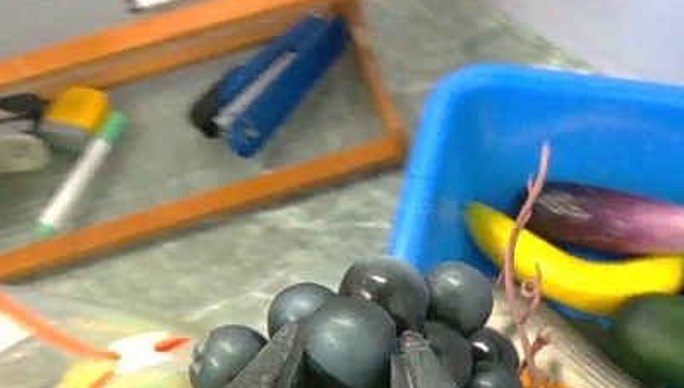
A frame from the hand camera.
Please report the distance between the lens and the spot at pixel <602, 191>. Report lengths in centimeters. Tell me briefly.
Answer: Close to 49.9 centimeters.
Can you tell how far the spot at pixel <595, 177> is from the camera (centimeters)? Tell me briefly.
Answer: Maybe 51.5 centimeters.
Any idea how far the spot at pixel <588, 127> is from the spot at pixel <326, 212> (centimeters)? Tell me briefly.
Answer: Approximately 21.1 centimeters.
